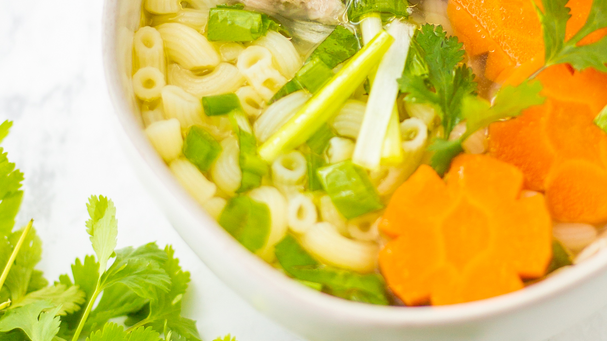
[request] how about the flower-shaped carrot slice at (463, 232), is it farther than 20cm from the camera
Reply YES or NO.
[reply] YES
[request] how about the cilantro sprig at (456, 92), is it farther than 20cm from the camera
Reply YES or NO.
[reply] YES
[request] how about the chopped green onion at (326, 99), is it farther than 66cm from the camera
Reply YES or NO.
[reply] NO
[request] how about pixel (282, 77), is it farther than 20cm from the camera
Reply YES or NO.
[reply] YES
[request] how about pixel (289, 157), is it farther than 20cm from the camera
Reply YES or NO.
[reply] YES
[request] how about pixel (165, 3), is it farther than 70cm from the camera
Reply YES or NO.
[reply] NO
